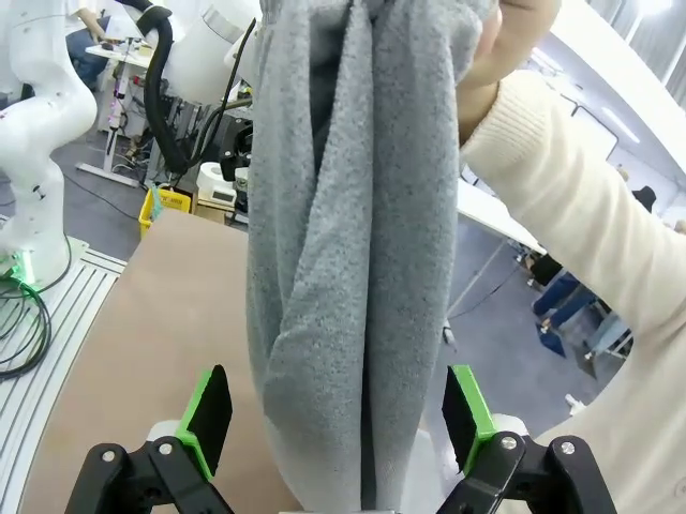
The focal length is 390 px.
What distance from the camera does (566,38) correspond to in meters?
3.085

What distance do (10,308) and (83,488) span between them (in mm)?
773

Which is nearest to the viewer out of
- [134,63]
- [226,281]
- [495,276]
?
[226,281]

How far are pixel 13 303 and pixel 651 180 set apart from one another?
6541 mm

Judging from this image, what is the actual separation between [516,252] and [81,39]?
470.1cm

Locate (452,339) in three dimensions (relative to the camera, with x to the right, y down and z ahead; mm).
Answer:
(711, 461, 2428)

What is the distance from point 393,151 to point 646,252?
361 millimetres

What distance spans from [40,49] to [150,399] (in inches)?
22.88

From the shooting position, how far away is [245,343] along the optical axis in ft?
2.031

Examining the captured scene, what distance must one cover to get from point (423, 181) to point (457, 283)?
320.3 centimetres

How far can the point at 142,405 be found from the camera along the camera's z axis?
1.475 ft

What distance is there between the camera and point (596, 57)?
3.122 meters

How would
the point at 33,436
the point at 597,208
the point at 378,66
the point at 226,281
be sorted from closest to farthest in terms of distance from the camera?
the point at 378,66 < the point at 597,208 < the point at 33,436 < the point at 226,281

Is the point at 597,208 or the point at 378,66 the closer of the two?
the point at 378,66

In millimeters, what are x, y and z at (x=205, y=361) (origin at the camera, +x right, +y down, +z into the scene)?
(-208, 140, 554)

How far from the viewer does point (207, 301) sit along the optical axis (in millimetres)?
651

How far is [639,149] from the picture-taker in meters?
4.401

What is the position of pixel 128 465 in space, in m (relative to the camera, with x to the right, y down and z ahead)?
(-0.056, 0.051, 0.081)

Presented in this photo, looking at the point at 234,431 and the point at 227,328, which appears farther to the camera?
the point at 227,328

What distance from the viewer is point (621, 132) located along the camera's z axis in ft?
14.914

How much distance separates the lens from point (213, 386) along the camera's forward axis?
0.123 metres

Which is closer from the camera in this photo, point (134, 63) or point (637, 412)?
point (637, 412)

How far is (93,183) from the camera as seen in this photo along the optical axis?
2.045 meters
